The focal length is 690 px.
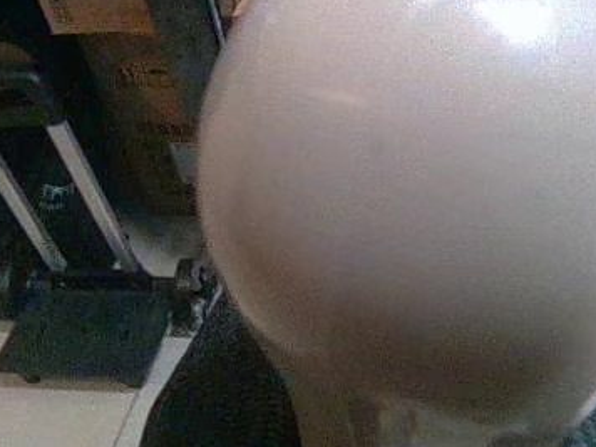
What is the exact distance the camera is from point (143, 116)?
104.5 cm

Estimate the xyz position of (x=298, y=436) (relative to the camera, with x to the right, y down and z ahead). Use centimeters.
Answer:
(0.0, 1.8, 6.1)

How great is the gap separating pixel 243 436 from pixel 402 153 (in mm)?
28

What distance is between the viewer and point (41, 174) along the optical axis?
0.979 meters

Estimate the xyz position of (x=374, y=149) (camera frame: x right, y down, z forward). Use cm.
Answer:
(0.6, -0.6, 5.2)

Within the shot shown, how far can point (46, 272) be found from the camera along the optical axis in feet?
3.444

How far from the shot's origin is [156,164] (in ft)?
3.675

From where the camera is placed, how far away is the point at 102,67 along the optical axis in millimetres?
993

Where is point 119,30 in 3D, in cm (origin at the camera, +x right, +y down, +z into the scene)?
(-22.5, -24.4, 87.4)

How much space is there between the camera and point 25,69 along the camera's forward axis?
79.7cm

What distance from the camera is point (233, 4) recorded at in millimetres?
791

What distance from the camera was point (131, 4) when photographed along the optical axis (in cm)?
83.2

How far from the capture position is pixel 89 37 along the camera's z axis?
0.954 metres
